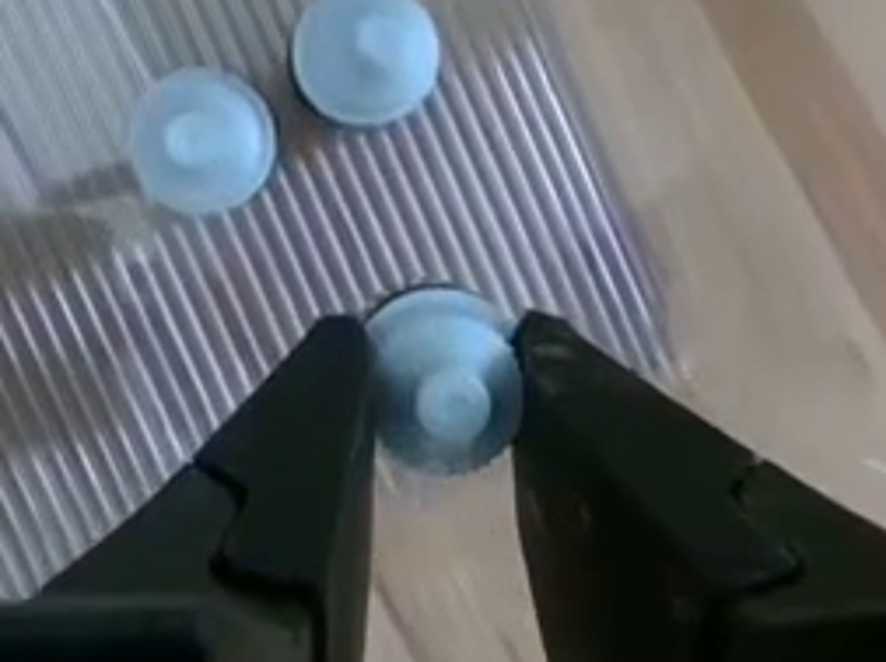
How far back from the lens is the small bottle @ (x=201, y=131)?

15.9 cm.

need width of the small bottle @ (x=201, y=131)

2.1 cm.

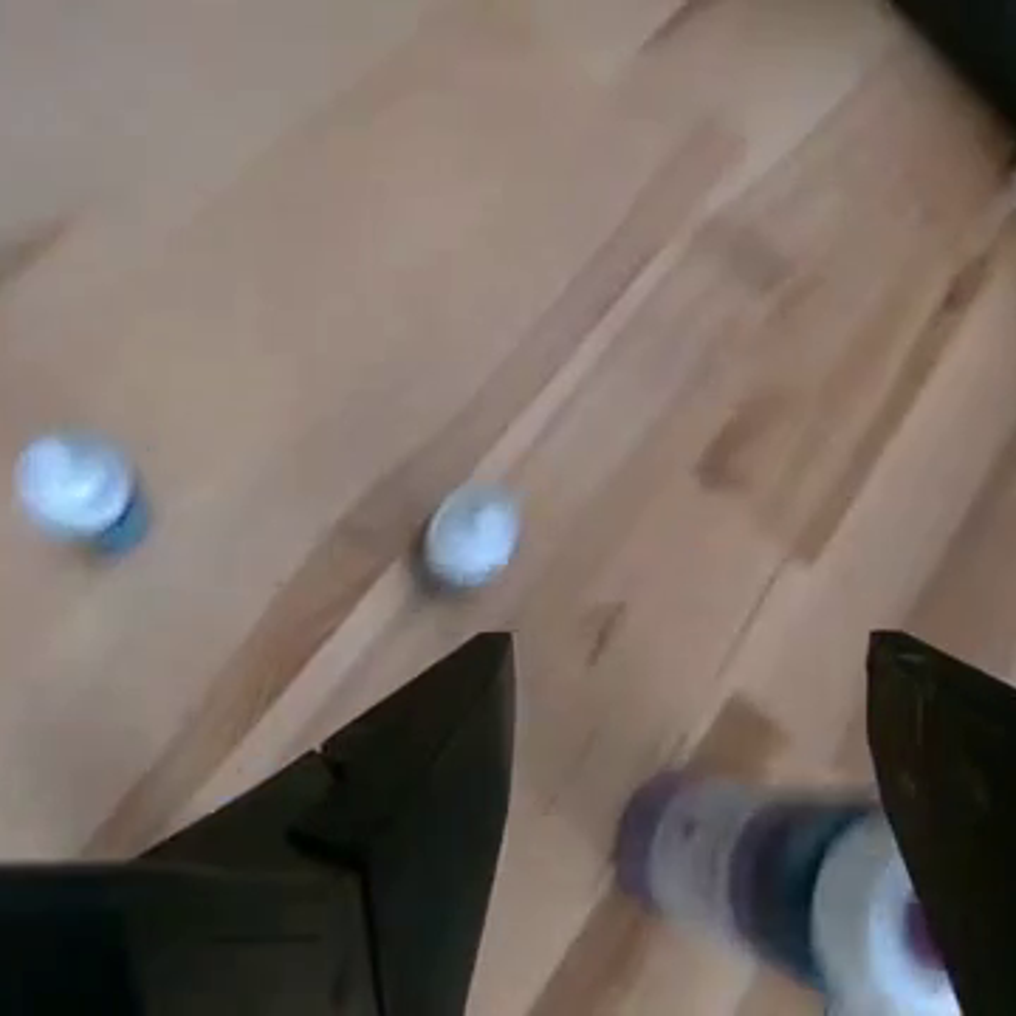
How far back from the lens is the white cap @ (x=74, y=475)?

15.4 cm.

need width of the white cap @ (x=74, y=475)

1.9 cm.

